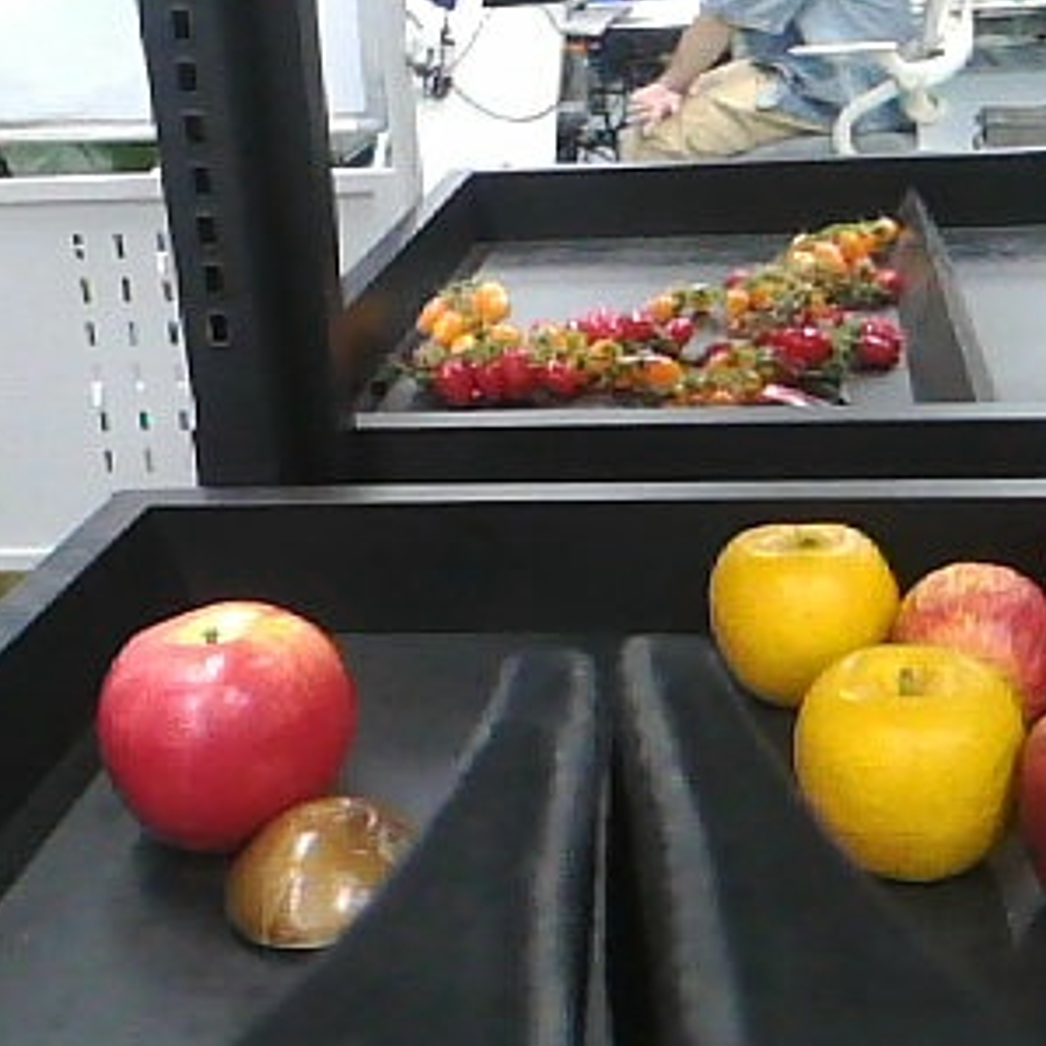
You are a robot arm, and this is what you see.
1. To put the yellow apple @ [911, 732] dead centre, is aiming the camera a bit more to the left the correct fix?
no
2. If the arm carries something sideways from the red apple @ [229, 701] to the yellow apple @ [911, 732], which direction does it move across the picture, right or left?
right
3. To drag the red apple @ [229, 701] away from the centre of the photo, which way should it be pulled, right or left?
left
